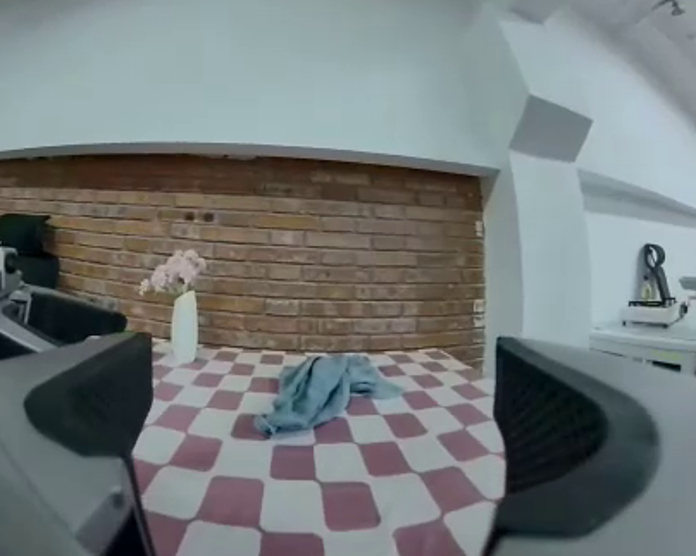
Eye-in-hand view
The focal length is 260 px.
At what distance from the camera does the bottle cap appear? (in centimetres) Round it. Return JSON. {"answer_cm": null}
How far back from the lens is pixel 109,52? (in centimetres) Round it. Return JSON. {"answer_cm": 54}
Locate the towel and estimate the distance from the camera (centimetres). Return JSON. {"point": [319, 393], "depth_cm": 53}
